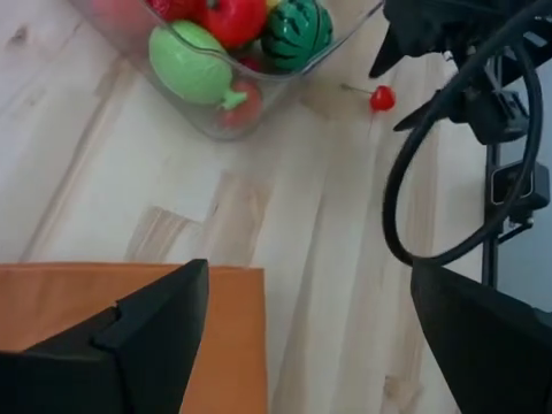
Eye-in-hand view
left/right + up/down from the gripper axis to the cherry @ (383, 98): 9.2cm right, then 3.5cm up.
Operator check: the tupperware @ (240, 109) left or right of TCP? Left.
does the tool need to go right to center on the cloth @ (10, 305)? No.
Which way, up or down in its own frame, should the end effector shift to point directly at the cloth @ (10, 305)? Down.
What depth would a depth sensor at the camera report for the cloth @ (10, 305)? 21.6cm.
